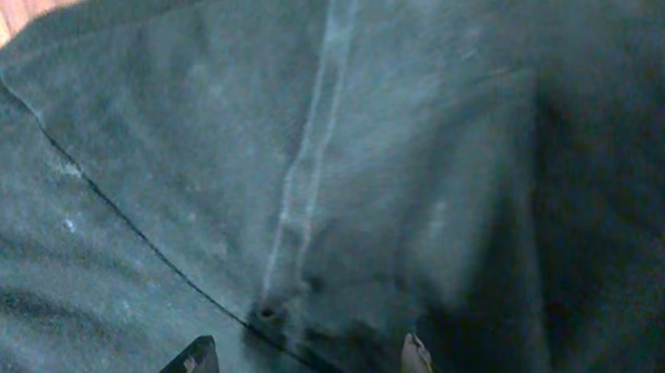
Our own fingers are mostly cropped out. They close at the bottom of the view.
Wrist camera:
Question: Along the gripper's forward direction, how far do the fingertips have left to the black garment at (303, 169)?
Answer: 4.0 cm

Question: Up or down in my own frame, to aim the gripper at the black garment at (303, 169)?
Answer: up

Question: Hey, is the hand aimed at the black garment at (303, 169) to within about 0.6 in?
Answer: nope

